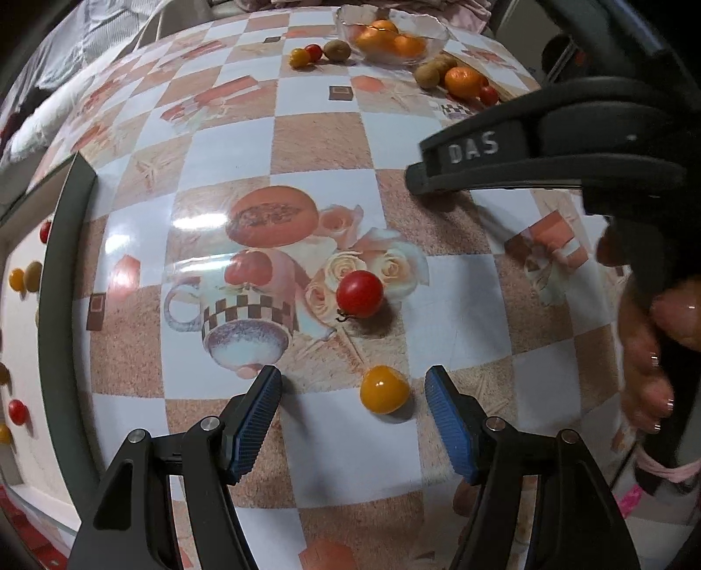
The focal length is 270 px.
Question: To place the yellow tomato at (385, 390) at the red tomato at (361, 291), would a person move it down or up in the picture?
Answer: up

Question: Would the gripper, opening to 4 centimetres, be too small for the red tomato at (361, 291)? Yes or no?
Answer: no

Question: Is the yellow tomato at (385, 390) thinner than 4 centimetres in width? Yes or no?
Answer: yes

